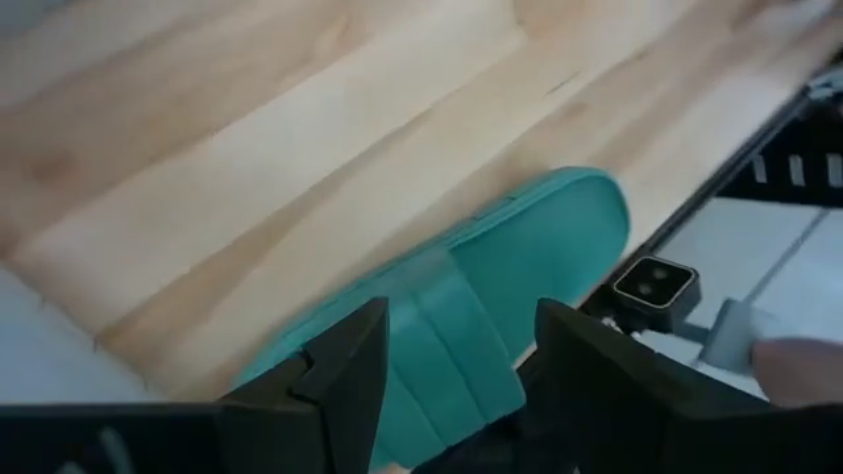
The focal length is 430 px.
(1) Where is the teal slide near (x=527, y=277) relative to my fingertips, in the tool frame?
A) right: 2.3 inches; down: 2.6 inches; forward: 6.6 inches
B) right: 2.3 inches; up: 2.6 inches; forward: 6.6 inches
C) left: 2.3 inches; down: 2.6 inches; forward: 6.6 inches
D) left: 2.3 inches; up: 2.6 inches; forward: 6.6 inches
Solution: A
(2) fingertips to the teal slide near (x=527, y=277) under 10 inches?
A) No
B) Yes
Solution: B
